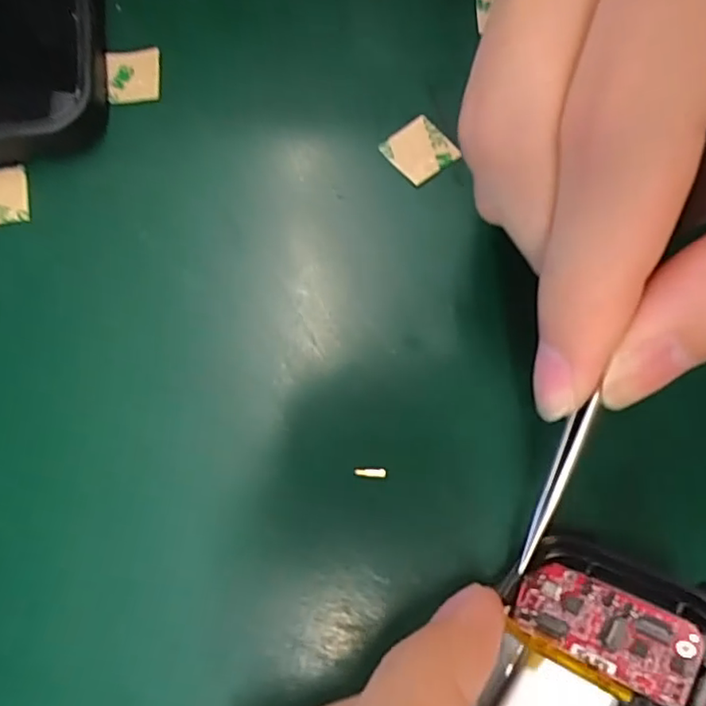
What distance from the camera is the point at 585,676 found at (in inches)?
4.11

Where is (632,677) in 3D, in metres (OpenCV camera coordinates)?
(0.046, 0.054, 0.102)

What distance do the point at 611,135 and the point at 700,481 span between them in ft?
0.246

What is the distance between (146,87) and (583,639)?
16.3cm

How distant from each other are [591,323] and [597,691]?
61 millimetres

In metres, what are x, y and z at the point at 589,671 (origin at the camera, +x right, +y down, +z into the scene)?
(0.040, 0.054, 0.105)

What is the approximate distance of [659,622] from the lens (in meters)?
0.106

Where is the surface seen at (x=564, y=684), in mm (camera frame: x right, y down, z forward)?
(36, 57, 105)

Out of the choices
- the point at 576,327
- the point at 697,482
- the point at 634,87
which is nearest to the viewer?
the point at 634,87

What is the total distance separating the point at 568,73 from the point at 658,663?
9.6cm

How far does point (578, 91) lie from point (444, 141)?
0.067 meters

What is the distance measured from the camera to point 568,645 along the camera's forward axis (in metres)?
0.109

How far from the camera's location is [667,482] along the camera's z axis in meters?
0.125

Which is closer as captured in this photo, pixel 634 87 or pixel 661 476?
pixel 634 87

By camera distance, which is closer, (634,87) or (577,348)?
(634,87)

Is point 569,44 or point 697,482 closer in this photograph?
point 569,44

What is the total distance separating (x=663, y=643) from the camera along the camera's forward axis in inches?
4.07

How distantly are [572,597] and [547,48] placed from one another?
0.095m

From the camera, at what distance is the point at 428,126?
157 mm

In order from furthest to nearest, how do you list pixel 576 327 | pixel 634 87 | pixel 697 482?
pixel 697 482 > pixel 576 327 > pixel 634 87

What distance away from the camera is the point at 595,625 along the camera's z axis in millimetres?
110

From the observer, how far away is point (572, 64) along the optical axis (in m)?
0.094

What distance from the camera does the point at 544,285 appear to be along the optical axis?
10.7 cm
